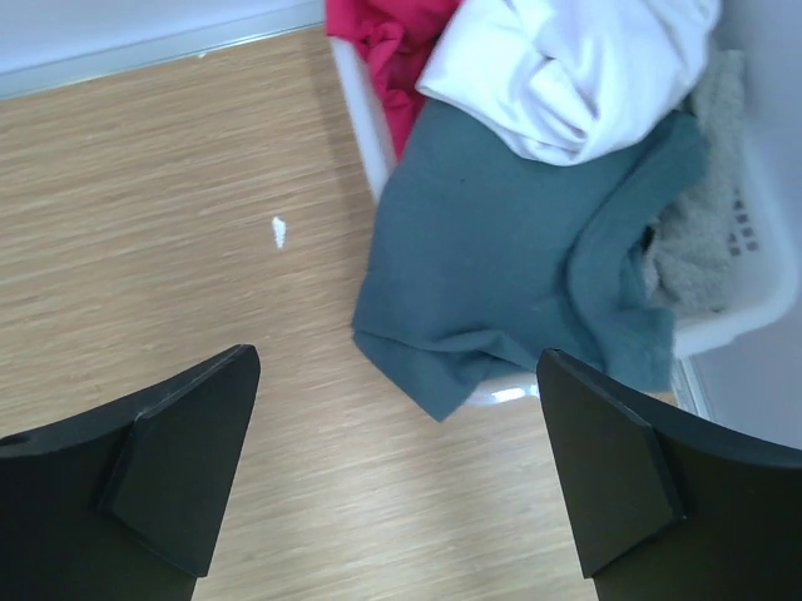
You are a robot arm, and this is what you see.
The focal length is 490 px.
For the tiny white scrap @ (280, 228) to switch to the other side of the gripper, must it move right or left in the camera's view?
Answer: Right.
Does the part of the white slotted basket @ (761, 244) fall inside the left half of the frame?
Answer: No.
